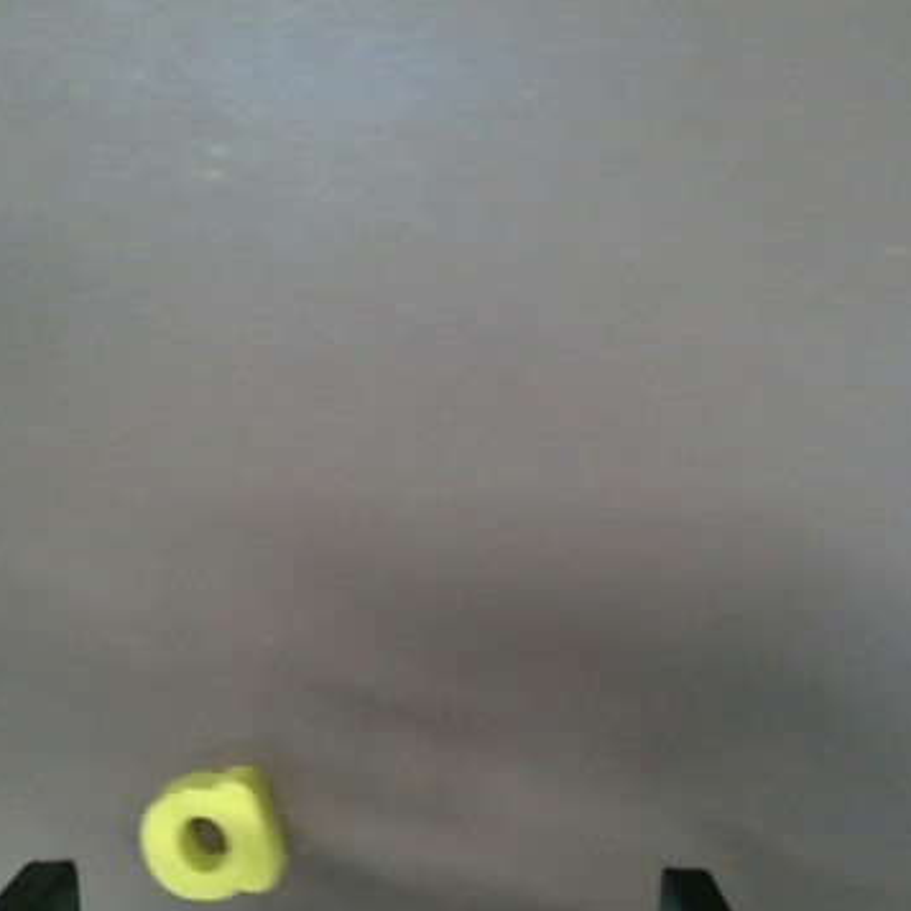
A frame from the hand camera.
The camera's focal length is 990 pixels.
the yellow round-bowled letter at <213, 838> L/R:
Left.
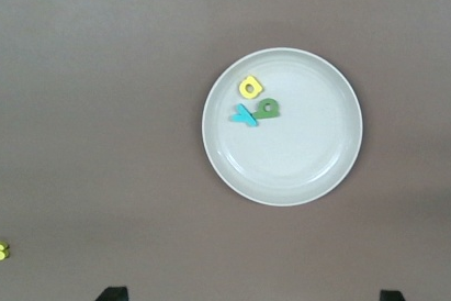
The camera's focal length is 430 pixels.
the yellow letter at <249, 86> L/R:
Left.
